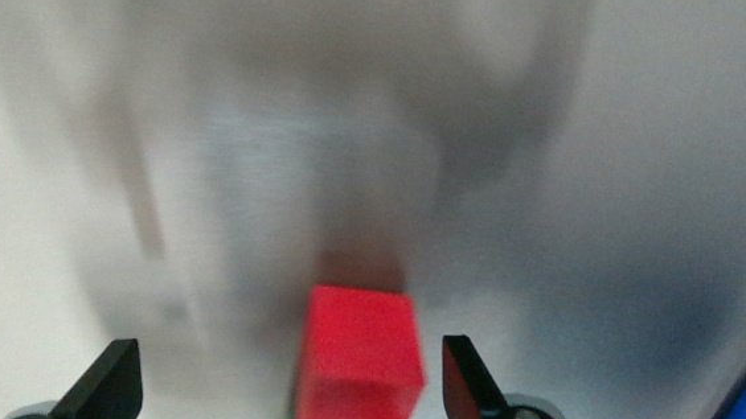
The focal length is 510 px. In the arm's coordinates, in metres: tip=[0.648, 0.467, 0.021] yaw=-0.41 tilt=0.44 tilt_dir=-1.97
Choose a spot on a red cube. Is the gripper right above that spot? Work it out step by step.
Red cube: pixel (356, 365)
Where the gripper would land: (295, 278)
Error right in the picture ≈ 0.020 m
Error up in the picture ≈ -0.004 m
Picture right, in the arm's axes = (cos(yaw), sin(yaw)) = (cos(-0.41), sin(-0.41)) = (0.917, -0.399)
Picture up, in the arm's axes = (-sin(yaw), cos(yaw)) = (0.399, 0.917)
Move = error right × picture right + error up × picture up = 0.020 × (0.917, -0.399) + (-0.004) × (0.399, 0.917) = (0.017, -0.012) m
Goal = tip + move = (0.648, 0.467) + (0.017, -0.012) = (0.665, 0.455) m
Distance to move = √(0.017² + (-0.012)²) = 0.021 m
Lined up (within 0.02 m)? 0.021 ≥ 0.02, so no
